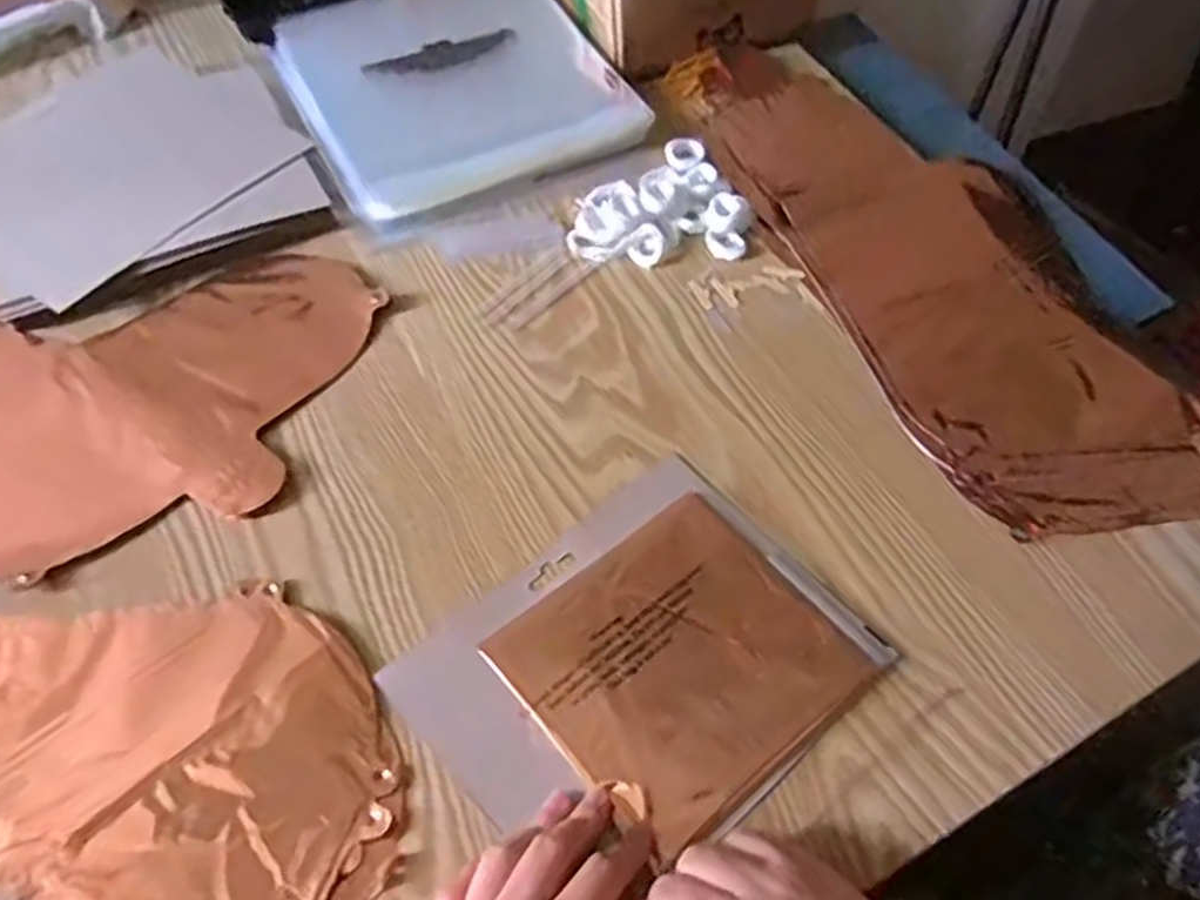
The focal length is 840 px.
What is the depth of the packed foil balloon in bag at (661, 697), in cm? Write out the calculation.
Opposite edges: (586, 781), (811, 580)
True span ~ 14.8 cm
Span in pixels = sqrt((811 - 586)**2 + (781 - 580)**2) = 302 px
Depth = focal length * true span / span in pixels = 840 * 14.8 / 302 = 41.2 cm
